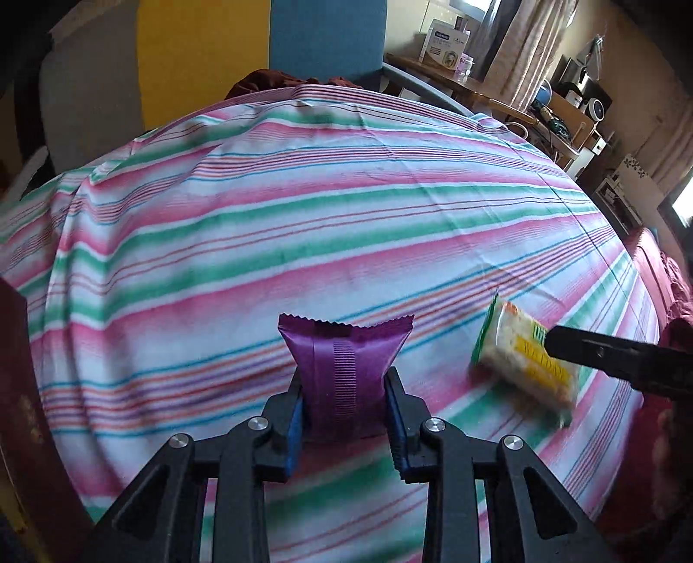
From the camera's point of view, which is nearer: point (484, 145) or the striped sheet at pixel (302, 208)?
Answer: the striped sheet at pixel (302, 208)
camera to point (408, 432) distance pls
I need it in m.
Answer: around 0.07 m
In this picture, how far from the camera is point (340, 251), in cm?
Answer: around 17 cm
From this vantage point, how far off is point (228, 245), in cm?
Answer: around 16 cm
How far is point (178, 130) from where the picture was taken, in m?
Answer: around 0.20 m
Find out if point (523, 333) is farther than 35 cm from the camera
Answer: no
